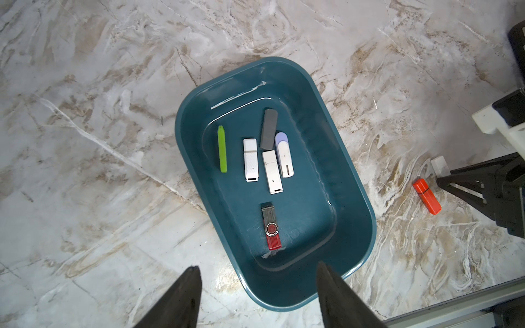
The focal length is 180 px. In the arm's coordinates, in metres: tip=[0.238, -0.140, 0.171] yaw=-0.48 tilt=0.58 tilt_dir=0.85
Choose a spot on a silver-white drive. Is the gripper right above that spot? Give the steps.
Silver-white drive: at (272, 171)
Going straight down, the gripper lands at: (243, 219)
Gap right in the picture ≈ 0.041 m
Gap up in the picture ≈ 0.061 m
Picture right, in the arm's axes = (cos(yaw), sin(yaw)) = (cos(-0.48), sin(-0.48)) = (0.887, -0.462)
Picture up, in the arm's axes = (-sin(yaw), cos(yaw)) = (0.462, 0.887)
Move = gap right * picture right + gap up * picture up = 0.041 * (0.887, -0.462) + 0.061 * (0.462, 0.887) = (0.065, 0.035) m
Target = tip + move = (0.238, -0.140) + (0.065, 0.035) = (0.303, -0.105) m
Length of the move = sqrt(0.065^2 + 0.035^2) = 0.074 m
Lined up (within 0.02 m)? 0.074 >= 0.02, so no
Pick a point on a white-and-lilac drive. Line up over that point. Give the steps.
White-and-lilac drive: at (283, 155)
Going straight down, the gripper lands at: (243, 219)
Gap right in the picture ≈ 0.056 m
Gap up in the picture ≈ 0.081 m
Picture right, in the arm's axes = (cos(yaw), sin(yaw)) = (cos(-0.48), sin(-0.48)) = (0.887, -0.462)
Picture up, in the arm's axes = (-sin(yaw), cos(yaw)) = (0.462, 0.887)
Move = gap right * picture right + gap up * picture up = 0.056 * (0.887, -0.462) + 0.081 * (0.462, 0.887) = (0.087, 0.046) m
Target = tip + move = (0.238, -0.140) + (0.087, 0.046) = (0.325, -0.094) m
Length of the move = sqrt(0.087^2 + 0.046^2) = 0.098 m
Lined up already (within 0.02 m)? 0.098 >= 0.02, so no
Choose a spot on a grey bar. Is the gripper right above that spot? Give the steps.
Grey bar: at (270, 129)
Going straight down, the gripper lands at: (243, 219)
Gap right in the picture ≈ 0.037 m
Gap up in the picture ≈ 0.115 m
Picture right, in the arm's axes = (cos(yaw), sin(yaw)) = (cos(-0.48), sin(-0.48)) = (0.887, -0.462)
Picture up, in the arm's axes = (-sin(yaw), cos(yaw)) = (0.462, 0.887)
Move = gap right * picture right + gap up * picture up = 0.037 * (0.887, -0.462) + 0.115 * (0.462, 0.887) = (0.086, 0.085) m
Target = tip + move = (0.238, -0.140) + (0.086, 0.085) = (0.324, -0.055) m
Length of the move = sqrt(0.086^2 + 0.085^2) = 0.121 m
Lined up (within 0.02 m)? 0.121 >= 0.02, so no
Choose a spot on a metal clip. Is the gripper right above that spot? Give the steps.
Metal clip: at (271, 228)
Going straight down, the gripper lands at: (243, 219)
Gap right in the picture ≈ 0.038 m
Gap up in the picture ≈ -0.012 m
Picture right, in the arm's axes = (cos(yaw), sin(yaw)) = (cos(-0.48), sin(-0.48)) = (0.887, -0.462)
Picture up, in the arm's axes = (-sin(yaw), cos(yaw)) = (0.462, 0.887)
Move = gap right * picture right + gap up * picture up = 0.038 * (0.887, -0.462) + (-0.012) * (0.462, 0.887) = (0.028, -0.028) m
Target = tip + move = (0.238, -0.140) + (0.028, -0.028) = (0.266, -0.168) m
Length of the move = sqrt(0.028^2 + (-0.028)^2) = 0.040 m
Lined up (within 0.02 m)? 0.040 >= 0.02, so no
